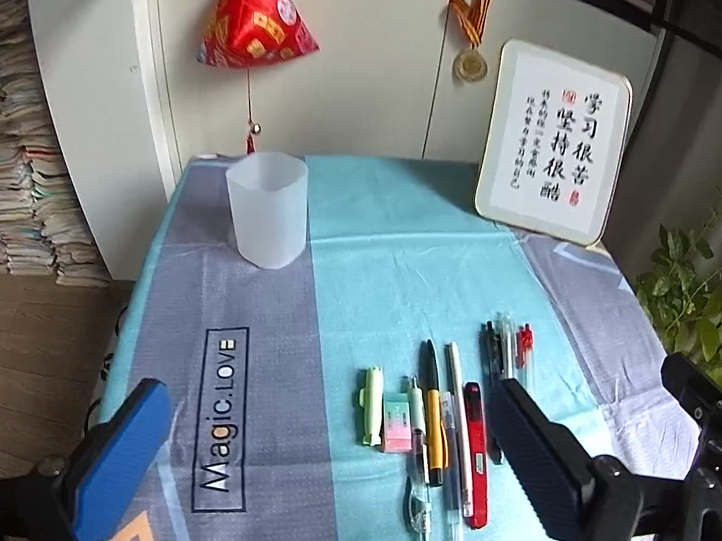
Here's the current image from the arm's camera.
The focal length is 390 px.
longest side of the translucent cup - 0.117 meters.
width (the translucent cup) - 0.072 meters.
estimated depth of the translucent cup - 0.369 meters.
